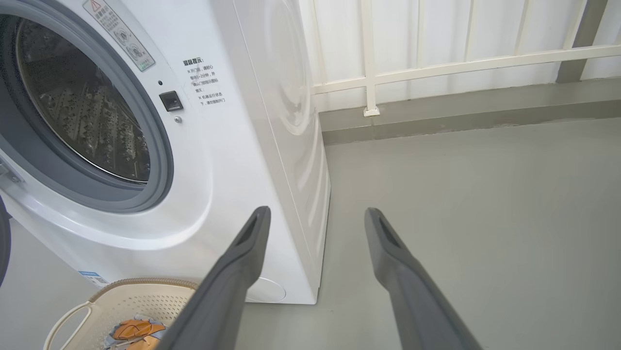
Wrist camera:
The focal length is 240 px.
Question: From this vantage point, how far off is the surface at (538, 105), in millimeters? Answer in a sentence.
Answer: The surface at (538, 105) appears at a camera distance of 823 mm.

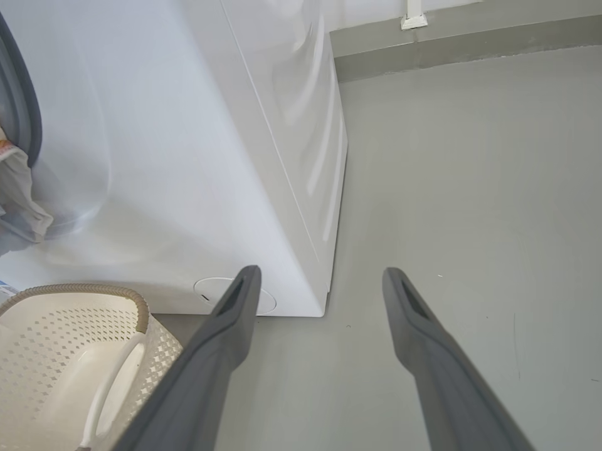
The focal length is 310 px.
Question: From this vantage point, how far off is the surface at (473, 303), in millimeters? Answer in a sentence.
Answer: The surface at (473, 303) appears at a camera distance of 374 mm.

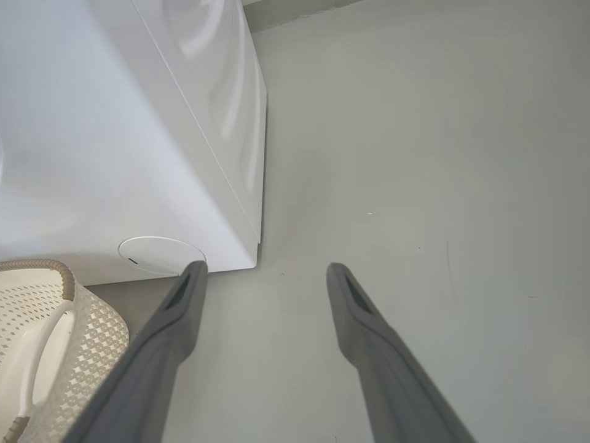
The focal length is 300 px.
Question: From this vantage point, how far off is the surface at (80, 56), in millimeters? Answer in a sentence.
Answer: The surface at (80, 56) appears at a camera distance of 156 mm.

